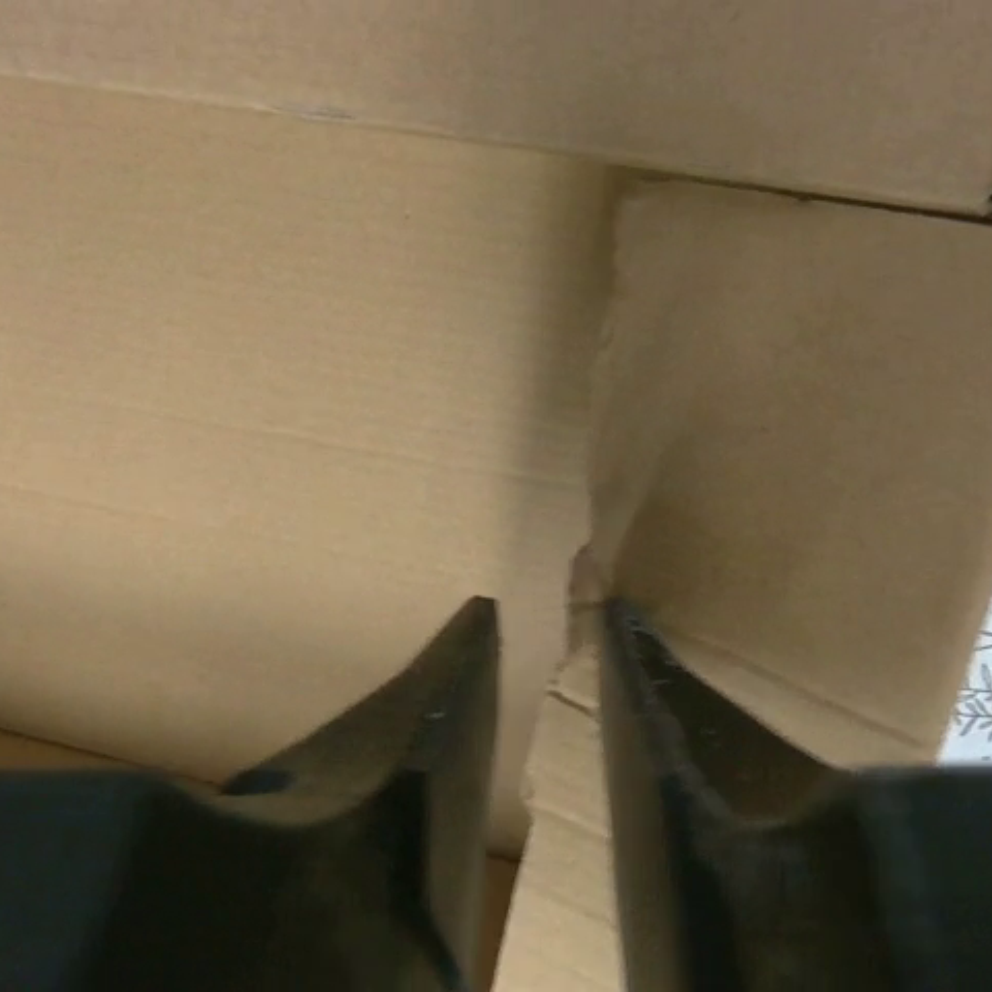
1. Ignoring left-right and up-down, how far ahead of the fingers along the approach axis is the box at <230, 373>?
About 0.060 m
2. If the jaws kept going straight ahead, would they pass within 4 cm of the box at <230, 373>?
No
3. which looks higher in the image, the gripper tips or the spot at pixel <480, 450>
The spot at pixel <480, 450>
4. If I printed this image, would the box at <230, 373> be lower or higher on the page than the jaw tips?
Higher
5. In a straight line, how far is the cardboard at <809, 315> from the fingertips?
About 0.069 m
